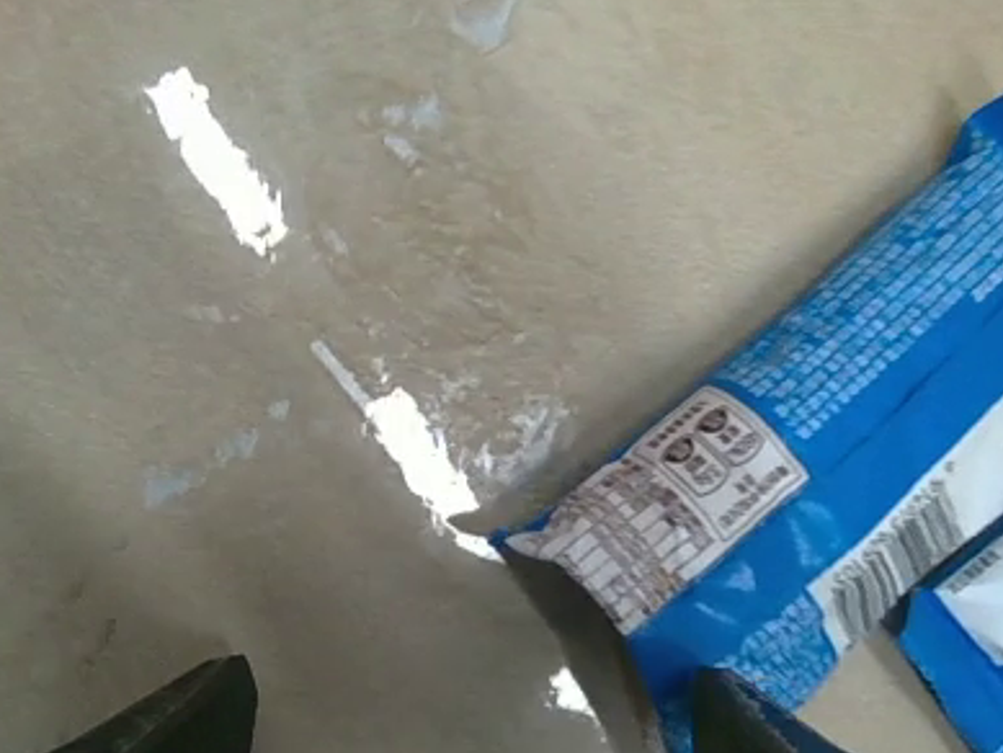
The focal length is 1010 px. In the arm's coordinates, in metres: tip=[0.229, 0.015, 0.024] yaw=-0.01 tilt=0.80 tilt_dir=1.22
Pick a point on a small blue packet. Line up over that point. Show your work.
Small blue packet: at (991, 328)
Spot straight below the gripper: (439, 664)
Gap right in the picture ≈ 0.087 m
Gap up in the picture ≈ 0.055 m
Picture right, in the arm's axes = (cos(yaw), sin(yaw)) = (cos(-0.01), sin(-0.01)) = (1.000, -0.010)
Picture up, in the arm's axes = (-sin(yaw), cos(yaw)) = (0.010, 1.000)
Move = gap right × picture right + gap up × picture up = 0.087 × (1.000, -0.010) + 0.055 × (0.010, 1.000) = (0.088, 0.054) m
Goal = tip + move = (0.229, 0.015) + (0.088, 0.054) = (0.317, 0.069) m
Length of the move = √(0.088² + 0.054²) = 0.103 m
Already lined up (within 0.02 m)? 0.103 ≥ 0.02, so no
